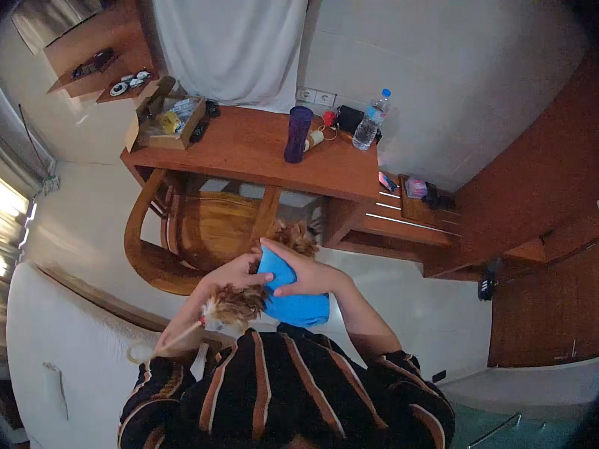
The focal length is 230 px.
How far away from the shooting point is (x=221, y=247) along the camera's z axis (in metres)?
1.05

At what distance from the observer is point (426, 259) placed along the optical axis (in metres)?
1.31

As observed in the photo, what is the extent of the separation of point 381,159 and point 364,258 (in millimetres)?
638

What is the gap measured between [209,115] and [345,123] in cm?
60.9

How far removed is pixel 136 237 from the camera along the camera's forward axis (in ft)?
2.15

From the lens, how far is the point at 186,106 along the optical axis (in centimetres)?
80.8

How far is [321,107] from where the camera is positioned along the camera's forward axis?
0.92 meters

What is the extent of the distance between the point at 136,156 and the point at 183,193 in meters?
0.32

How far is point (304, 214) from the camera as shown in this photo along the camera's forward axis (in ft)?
4.89

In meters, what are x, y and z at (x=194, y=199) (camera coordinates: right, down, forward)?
(-0.531, -0.129, 1.078)

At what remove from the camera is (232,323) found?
36.1 cm

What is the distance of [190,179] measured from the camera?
1093mm

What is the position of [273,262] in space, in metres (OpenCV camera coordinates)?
(-0.046, 0.068, 0.410)

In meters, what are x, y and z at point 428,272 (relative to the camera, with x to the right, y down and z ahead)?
(0.889, 0.329, 1.379)

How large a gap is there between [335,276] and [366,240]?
34.76 inches

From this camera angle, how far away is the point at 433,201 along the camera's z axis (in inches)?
48.14

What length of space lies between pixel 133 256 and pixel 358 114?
105.8cm

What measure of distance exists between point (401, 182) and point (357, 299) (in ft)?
3.39
